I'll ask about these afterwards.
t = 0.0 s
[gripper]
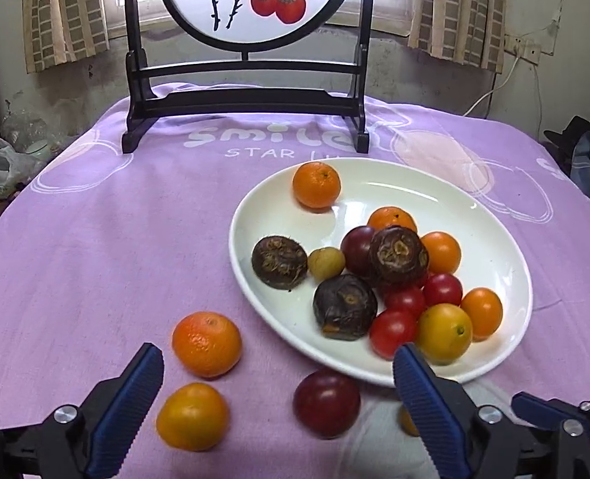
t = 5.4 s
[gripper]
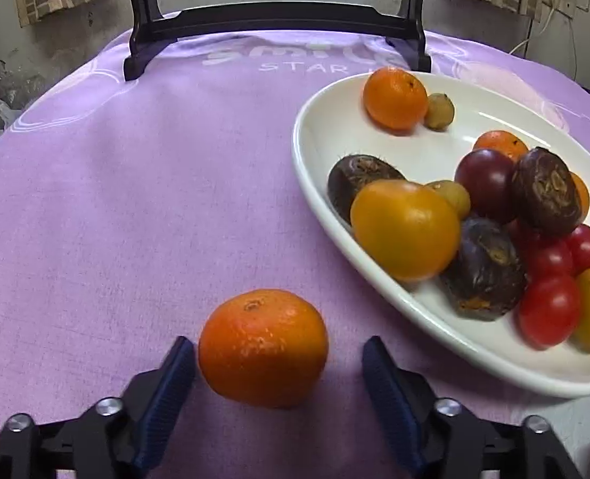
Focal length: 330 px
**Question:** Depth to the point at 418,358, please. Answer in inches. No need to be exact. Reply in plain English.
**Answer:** The depth is 5 inches.

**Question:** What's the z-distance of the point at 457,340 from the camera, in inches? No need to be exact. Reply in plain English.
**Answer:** About 3 inches from the camera.

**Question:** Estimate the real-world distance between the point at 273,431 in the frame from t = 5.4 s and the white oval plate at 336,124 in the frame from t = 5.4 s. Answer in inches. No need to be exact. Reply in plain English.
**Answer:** Looks like 7 inches.

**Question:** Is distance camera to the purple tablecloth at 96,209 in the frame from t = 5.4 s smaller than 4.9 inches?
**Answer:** nope

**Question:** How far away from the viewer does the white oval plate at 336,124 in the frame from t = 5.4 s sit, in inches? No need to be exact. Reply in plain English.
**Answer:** That's 8 inches.

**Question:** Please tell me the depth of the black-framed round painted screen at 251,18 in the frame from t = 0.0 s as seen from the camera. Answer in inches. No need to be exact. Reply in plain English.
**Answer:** Looks like 15 inches.

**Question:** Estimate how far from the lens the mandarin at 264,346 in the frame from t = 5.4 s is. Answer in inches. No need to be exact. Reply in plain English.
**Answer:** Looks like 4 inches.

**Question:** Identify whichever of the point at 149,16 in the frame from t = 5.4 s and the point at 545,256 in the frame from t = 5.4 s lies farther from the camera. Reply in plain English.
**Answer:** The farther one is the point at 149,16 in the frame from t = 5.4 s.

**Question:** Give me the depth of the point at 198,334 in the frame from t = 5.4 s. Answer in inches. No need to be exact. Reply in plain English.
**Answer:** The point at 198,334 in the frame from t = 5.4 s sits about 5 inches away.

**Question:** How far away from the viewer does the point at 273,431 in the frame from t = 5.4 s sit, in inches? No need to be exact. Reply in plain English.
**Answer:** Roughly 4 inches.

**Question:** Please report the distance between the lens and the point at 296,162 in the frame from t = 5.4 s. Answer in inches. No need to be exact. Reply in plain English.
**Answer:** About 5 inches from the camera.

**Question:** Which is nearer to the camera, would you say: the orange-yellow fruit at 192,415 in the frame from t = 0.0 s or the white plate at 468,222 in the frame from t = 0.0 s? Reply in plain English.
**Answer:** It looks like the orange-yellow fruit is nearer.

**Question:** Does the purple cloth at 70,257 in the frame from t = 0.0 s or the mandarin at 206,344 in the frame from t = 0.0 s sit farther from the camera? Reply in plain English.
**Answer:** The farther one is the purple cloth.

